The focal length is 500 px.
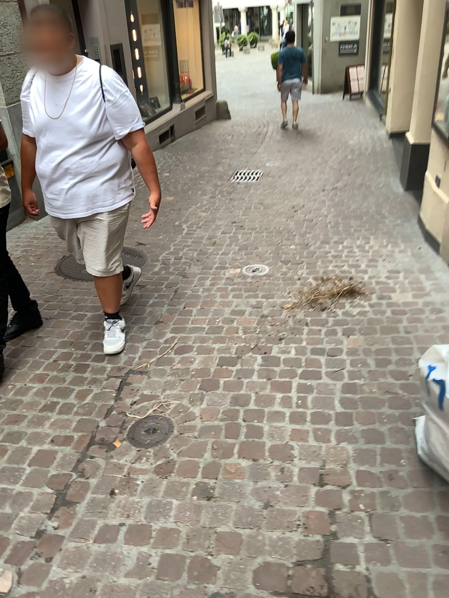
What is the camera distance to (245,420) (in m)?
2.18

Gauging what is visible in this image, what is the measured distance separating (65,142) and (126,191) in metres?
0.38

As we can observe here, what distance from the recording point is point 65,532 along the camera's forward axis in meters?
1.76

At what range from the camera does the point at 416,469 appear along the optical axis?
6.01 ft

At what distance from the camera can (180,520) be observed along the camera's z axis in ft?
5.75

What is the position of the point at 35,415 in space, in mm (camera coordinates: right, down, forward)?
(-889, 583, 2338)

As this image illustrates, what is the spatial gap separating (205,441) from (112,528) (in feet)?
1.67

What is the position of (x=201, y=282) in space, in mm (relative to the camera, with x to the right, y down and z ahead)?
(-159, -70, 3516)

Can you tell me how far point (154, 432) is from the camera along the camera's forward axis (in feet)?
7.18

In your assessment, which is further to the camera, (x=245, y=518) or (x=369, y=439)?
(x=369, y=439)

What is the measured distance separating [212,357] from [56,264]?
193 cm

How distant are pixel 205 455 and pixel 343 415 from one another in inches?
24.1

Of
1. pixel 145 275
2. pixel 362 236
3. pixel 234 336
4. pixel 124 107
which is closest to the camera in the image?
pixel 124 107

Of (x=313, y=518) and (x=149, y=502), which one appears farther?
(x=149, y=502)

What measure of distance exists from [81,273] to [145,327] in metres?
1.06

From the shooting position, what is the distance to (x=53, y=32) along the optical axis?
215 cm

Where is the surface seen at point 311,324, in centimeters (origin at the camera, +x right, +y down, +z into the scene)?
(50, 18, 283)

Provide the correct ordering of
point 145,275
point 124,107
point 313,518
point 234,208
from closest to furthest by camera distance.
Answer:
point 313,518, point 124,107, point 145,275, point 234,208

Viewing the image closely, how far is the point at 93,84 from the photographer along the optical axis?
2303mm

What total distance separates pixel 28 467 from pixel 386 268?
2.52 metres

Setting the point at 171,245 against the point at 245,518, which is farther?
the point at 171,245

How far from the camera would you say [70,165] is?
2.39 m

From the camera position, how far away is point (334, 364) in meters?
2.46
